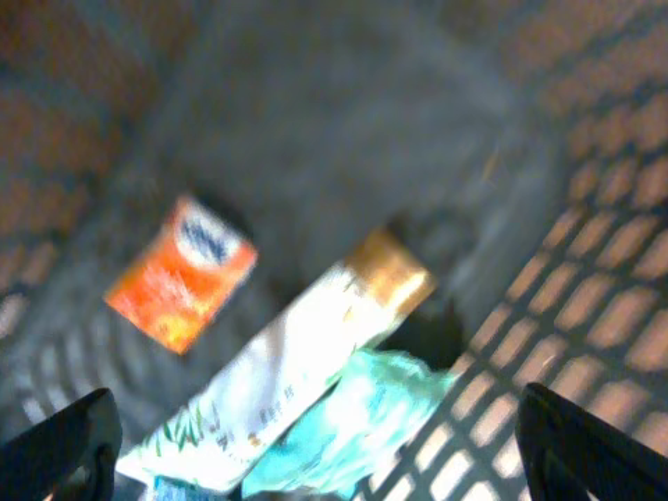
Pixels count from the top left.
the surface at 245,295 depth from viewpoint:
28.4 cm
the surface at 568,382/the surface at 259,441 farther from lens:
The surface at 259,441
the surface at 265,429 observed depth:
25.4 cm
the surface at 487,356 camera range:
26.3 cm
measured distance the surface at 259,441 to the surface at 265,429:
0.9 cm
